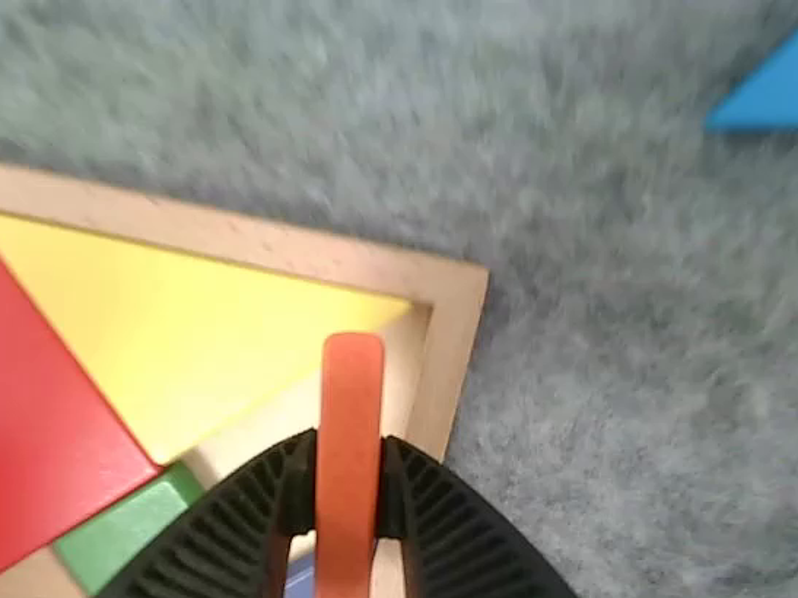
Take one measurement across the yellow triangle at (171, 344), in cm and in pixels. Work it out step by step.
True size ≈ 4.8 cm
Edge pixels: (148, 453), (191, 256)
Apparent size = √((191 − 148)² + (453 − 256)²) = 202 px
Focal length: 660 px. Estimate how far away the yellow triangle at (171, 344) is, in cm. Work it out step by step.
Depth = focal length × true size ÷ apparent size = 660 × 4.8 ÷ 202 = 15.7 cm
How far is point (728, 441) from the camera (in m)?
0.157
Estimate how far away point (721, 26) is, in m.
0.138
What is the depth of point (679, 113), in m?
0.142
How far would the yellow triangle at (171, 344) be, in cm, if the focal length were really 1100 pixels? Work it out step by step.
Depth = focal length × true size ÷ apparent size = 1100 × 4.8 ÷ 202 = 26.1 cm
